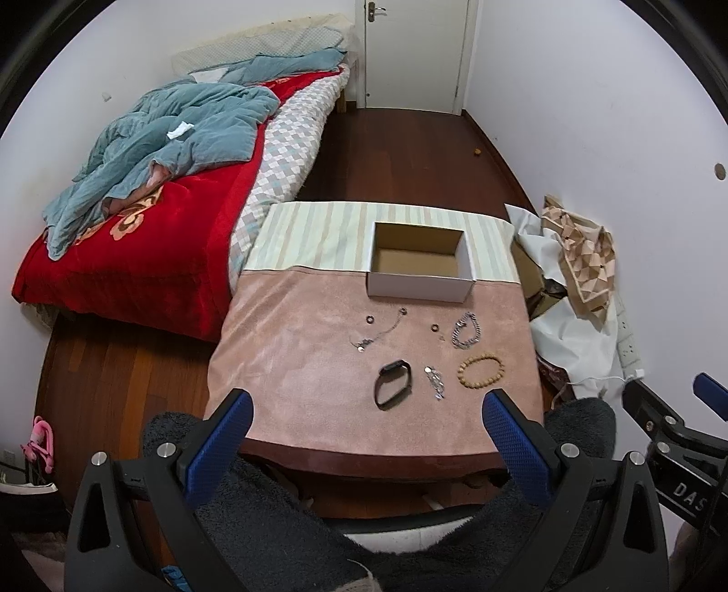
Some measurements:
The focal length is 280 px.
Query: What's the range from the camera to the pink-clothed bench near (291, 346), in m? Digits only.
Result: 0.448
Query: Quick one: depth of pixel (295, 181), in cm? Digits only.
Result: 71.0
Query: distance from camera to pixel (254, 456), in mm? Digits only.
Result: 371
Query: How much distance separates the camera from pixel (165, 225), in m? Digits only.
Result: 0.524
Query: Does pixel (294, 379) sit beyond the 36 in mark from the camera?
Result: no
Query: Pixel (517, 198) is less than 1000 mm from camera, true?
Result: no
